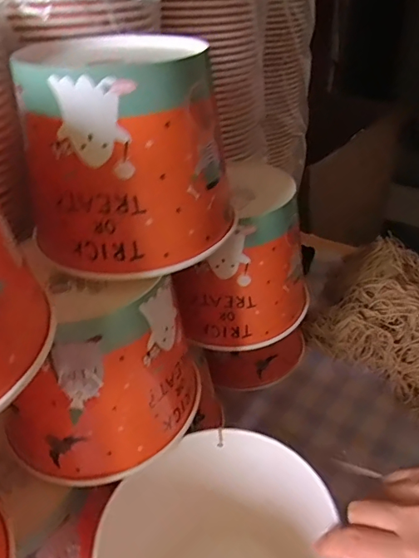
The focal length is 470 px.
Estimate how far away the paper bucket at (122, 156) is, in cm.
33.6
